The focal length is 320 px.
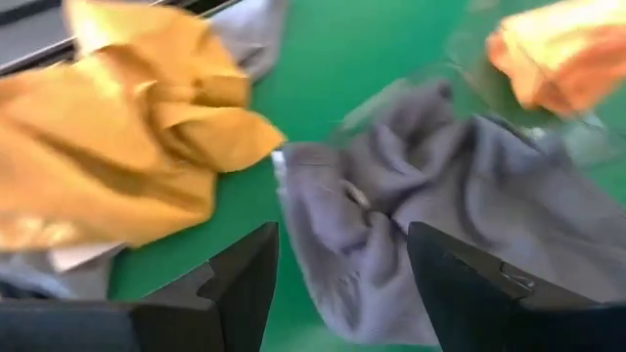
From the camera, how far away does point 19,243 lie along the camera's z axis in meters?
0.221

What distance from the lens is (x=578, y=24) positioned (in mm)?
329

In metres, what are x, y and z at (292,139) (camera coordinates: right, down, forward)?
(-0.025, -0.043, 0.343)

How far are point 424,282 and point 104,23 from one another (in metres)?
0.281

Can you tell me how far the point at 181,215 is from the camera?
0.268 metres

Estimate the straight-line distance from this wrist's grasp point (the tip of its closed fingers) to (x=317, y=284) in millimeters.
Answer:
118

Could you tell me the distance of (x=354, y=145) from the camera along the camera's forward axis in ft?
0.806

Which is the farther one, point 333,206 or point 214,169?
point 214,169

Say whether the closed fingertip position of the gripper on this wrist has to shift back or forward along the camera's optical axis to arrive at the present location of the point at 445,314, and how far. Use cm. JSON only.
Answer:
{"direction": "back", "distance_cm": 2.7}

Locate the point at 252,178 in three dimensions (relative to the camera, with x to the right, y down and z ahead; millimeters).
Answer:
(-63, -1, 320)

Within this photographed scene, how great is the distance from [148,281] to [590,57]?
0.488 meters

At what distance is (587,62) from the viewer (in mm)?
333

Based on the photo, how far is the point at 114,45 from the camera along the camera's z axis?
0.237 m

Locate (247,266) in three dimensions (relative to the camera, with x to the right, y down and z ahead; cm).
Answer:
(-1.6, 2.0, 7.3)

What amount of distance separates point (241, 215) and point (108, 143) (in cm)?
12.6

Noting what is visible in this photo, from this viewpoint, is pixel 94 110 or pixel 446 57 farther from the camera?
pixel 446 57

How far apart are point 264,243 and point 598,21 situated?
0.427m

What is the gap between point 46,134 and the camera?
0.718ft

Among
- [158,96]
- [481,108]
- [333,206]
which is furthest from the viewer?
[481,108]

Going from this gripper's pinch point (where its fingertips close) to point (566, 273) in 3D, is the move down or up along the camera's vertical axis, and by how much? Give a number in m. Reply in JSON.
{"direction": "down", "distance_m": 0.047}

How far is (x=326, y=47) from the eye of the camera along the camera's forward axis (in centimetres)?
39.4

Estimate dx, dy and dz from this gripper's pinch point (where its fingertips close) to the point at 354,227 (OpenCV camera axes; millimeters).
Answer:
(15, 12, 97)

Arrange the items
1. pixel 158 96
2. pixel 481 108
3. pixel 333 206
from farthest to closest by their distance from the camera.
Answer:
pixel 481 108 → pixel 158 96 → pixel 333 206

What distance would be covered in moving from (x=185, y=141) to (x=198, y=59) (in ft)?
0.315

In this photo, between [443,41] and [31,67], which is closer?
[31,67]

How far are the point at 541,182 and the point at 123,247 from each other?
34.9 cm

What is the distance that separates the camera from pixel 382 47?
41.1cm
